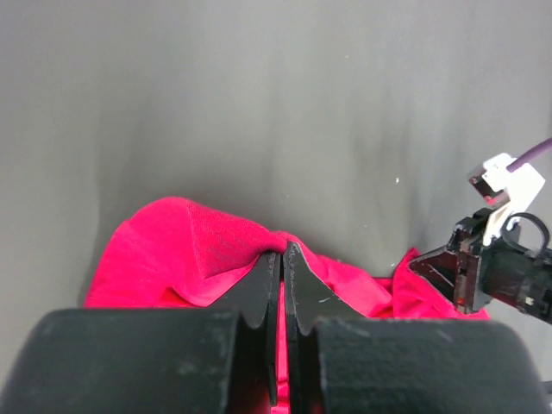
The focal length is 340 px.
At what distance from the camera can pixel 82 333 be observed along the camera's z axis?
33 millimetres

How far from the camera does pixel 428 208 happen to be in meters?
0.437

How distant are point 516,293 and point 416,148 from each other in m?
0.198

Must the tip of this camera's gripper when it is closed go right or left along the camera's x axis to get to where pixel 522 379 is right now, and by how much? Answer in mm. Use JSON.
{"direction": "right", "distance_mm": 21}

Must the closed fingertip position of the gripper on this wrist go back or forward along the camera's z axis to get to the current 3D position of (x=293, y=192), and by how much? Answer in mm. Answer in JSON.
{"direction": "forward", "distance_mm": 226}

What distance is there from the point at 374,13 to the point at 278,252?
365mm

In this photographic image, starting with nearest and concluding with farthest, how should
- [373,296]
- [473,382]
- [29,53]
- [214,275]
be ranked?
[473,382] → [214,275] → [29,53] → [373,296]

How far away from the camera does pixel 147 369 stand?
31 mm

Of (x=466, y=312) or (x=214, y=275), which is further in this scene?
(x=466, y=312)

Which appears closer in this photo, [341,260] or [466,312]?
[466,312]

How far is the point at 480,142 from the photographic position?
45.4cm

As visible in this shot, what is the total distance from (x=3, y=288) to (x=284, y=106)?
31.6 cm

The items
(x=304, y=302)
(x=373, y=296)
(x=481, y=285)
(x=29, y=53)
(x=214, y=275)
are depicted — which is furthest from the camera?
(x=373, y=296)

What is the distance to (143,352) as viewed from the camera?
3.2cm

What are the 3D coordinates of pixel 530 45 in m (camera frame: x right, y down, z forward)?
(0.348, -0.226, 0.464)

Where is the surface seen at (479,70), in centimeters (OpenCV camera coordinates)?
(26.4, -18.1, 44.0)

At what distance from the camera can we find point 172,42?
319 millimetres

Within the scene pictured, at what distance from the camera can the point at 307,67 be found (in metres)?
0.364

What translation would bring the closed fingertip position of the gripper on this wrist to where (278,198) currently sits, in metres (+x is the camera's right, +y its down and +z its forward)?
(-0.003, -0.029, 0.221)

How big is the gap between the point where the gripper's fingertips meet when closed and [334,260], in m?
0.257

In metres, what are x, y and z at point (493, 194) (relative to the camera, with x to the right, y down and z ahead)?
(0.189, -0.012, 0.295)

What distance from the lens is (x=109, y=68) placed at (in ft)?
1.000

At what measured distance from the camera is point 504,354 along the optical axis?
0.102 ft

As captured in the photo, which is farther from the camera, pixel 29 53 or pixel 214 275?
pixel 29 53

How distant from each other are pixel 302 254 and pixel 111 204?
0.835 ft

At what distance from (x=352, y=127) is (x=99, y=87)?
0.263 meters

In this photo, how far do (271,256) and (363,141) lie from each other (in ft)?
1.006
